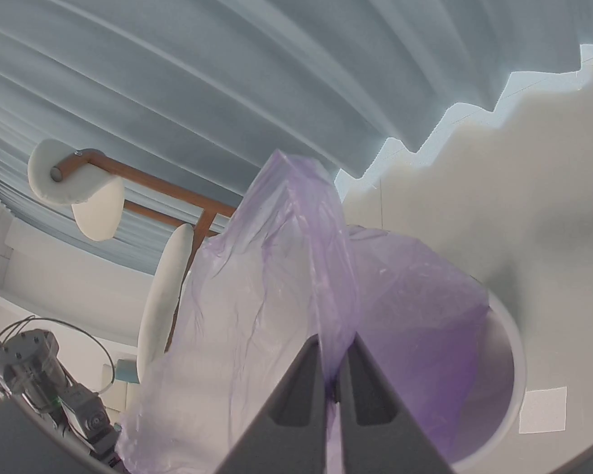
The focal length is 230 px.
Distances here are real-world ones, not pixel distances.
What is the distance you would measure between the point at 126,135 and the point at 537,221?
103.6 centimetres

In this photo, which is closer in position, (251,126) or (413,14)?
(413,14)

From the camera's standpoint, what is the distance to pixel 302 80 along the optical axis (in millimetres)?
443

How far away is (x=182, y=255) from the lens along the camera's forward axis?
1.529 ft

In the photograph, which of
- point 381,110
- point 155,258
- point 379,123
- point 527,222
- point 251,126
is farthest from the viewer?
point 155,258

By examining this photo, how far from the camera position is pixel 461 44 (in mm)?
246

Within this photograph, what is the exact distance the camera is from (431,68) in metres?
0.349

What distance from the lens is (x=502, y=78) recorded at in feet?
0.934

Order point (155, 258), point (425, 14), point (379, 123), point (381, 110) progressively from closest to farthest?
1. point (425, 14)
2. point (381, 110)
3. point (379, 123)
4. point (155, 258)

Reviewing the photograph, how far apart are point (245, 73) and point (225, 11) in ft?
0.438

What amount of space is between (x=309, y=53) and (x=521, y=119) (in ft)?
1.496

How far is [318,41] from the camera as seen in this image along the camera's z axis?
0.988 feet

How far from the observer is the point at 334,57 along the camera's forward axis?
32.1 cm

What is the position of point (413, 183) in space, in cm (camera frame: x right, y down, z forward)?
(29.2, -13.2, 52.9)

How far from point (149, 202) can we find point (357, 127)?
2.259ft

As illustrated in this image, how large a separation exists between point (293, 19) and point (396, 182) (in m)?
0.458

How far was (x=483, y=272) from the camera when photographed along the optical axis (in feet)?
1.112

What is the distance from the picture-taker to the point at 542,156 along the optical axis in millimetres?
272

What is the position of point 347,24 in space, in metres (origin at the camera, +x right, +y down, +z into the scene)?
(0.072, -0.356, 0.295)

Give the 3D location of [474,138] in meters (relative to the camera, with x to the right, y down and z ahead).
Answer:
(0.399, -0.222, 0.405)

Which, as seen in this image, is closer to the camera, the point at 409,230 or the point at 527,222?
the point at 527,222

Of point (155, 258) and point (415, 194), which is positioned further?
point (155, 258)

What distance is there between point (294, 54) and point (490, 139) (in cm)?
46.2
